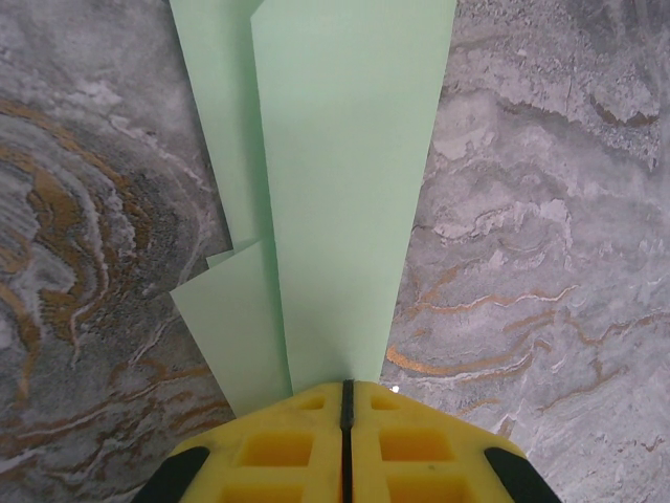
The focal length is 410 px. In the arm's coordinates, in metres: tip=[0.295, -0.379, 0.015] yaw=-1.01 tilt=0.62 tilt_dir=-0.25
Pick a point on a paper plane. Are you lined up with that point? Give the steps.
Paper plane: at (345, 189)
Spot straight below the gripper: (340, 402)
Offset right in the image: about -0.004 m
Offset up in the image: about 0.048 m
Image right, in the arm's axes = (cos(yaw), sin(yaw)) = (cos(-1.01), sin(-1.01)) = (0.532, -0.847)
Image up, in the arm's axes = (-sin(yaw), cos(yaw)) = (0.847, 0.532)
Move = offset right * image right + offset up * image up = -0.004 * (0.532, -0.847) + 0.048 * (0.847, 0.532) = (0.039, 0.029) m
New position = tip + move = (0.295, -0.379) + (0.039, 0.029) = (0.334, -0.350) m
Distance to move = sqrt(0.039^2 + 0.029^2) = 0.049 m
Lined up (within 0.02 m)? 0.049 >= 0.02, so no
